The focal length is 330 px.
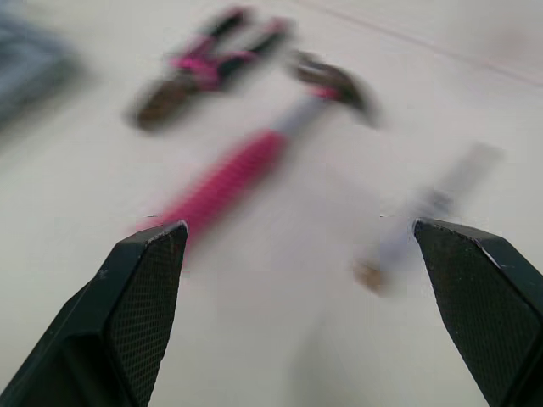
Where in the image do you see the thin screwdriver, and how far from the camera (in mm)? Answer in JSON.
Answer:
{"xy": [424, 211], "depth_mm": 187}

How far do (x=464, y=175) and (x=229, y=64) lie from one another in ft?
0.595

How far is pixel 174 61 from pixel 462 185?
0.744 ft

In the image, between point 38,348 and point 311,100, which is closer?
point 38,348

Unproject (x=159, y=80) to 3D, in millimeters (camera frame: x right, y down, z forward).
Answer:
(-87, -93, 249)

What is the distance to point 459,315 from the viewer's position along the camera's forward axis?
8.0 cm

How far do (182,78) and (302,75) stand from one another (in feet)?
0.291

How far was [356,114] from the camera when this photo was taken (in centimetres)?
22.7

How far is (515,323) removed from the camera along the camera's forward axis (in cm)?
6.1

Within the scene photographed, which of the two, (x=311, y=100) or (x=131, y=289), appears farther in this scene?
(x=311, y=100)

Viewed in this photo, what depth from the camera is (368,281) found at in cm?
15.5

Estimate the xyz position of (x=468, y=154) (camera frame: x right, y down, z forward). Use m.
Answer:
(0.125, -0.032, 0.213)

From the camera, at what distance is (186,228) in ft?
0.344

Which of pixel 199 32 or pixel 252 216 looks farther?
pixel 199 32

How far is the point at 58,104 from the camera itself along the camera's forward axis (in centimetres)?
22.3

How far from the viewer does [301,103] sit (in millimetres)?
234

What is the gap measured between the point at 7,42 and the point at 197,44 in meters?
0.146

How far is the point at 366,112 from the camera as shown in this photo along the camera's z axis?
0.750ft
